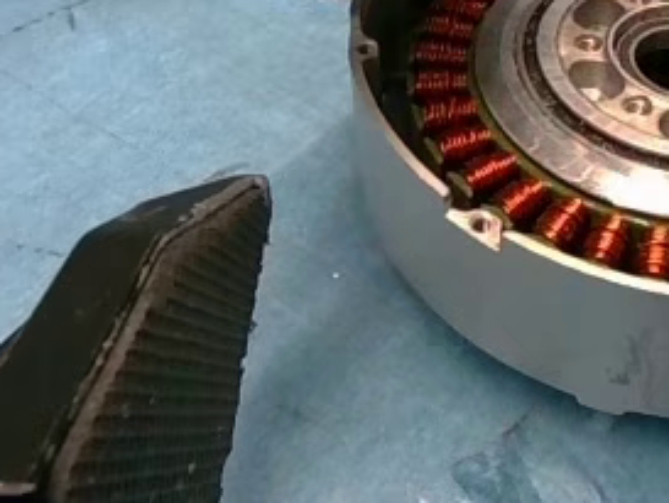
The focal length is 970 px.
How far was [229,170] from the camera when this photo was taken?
15.3 cm

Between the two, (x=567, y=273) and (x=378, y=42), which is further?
(x=378, y=42)

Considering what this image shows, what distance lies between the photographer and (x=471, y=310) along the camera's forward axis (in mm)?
117

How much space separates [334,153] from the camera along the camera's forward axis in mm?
154

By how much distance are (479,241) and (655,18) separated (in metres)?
0.052

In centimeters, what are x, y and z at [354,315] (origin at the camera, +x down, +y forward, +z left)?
(0.9, 13.3, -0.3)

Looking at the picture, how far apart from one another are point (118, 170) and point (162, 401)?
0.082m

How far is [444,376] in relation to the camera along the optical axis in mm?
126

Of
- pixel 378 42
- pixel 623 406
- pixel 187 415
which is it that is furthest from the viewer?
pixel 378 42

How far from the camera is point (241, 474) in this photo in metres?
0.119

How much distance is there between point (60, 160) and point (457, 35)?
0.065m

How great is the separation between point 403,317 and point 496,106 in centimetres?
3.1

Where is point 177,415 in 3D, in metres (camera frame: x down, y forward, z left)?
(0.013, 0.081, 0.012)

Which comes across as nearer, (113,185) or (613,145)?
(613,145)

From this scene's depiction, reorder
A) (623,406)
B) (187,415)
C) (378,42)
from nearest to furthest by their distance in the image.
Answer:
1. (187,415)
2. (623,406)
3. (378,42)

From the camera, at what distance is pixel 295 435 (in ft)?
0.401

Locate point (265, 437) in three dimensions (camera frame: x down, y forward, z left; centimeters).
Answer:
(2.2, 12.2, 0.8)

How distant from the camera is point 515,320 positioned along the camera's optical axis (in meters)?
0.111

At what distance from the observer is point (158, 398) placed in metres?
0.077

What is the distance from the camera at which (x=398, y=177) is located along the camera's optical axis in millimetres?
116

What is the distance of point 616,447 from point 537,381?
0.042ft

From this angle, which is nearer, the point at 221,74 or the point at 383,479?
the point at 383,479

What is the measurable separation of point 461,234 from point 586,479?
34 millimetres
